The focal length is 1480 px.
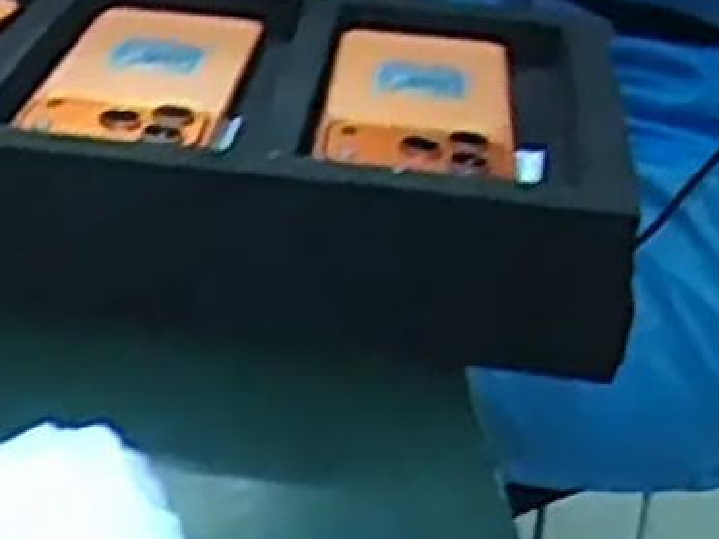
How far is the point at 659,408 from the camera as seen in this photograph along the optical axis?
3.100 feet

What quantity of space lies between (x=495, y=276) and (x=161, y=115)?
15.3cm

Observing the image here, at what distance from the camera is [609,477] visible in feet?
3.080

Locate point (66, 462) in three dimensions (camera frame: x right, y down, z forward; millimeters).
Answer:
(-87, 57, 436)

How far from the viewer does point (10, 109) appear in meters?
0.561

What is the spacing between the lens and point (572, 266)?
497mm

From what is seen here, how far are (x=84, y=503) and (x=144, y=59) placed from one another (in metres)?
0.268

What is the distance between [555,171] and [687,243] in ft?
1.230

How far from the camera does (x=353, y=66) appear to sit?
2.106 feet

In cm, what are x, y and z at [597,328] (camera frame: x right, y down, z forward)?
(8.2, 2.0, 51.2)

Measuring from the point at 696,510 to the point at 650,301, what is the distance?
51.8 centimetres

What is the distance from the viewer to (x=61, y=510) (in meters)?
0.410

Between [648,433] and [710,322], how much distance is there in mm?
80

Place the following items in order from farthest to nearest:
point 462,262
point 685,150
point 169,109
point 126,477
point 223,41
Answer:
point 685,150 → point 223,41 → point 169,109 → point 462,262 → point 126,477

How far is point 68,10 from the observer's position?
664 millimetres

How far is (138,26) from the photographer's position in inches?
26.19

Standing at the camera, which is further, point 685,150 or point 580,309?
point 685,150

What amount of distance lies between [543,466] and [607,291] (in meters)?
0.442

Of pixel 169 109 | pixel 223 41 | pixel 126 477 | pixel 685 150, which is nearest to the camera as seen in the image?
pixel 126 477

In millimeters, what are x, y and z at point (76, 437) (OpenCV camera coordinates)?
(-87, 51, 451)

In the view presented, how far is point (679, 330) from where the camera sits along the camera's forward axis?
93.4cm

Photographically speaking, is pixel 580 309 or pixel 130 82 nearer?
pixel 580 309

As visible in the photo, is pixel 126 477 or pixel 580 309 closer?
pixel 126 477
